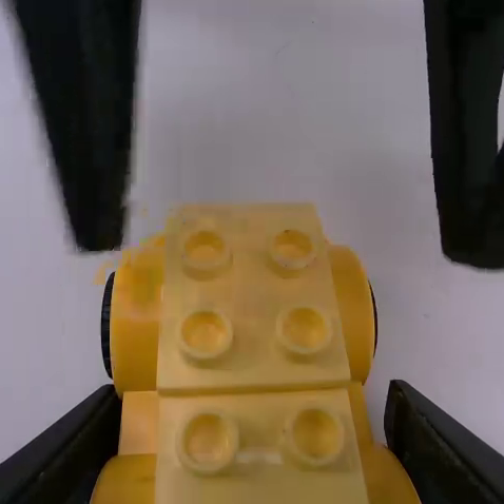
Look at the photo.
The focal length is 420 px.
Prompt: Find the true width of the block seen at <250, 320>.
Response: 3.1cm

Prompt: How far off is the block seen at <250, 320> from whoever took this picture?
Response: 7.2cm

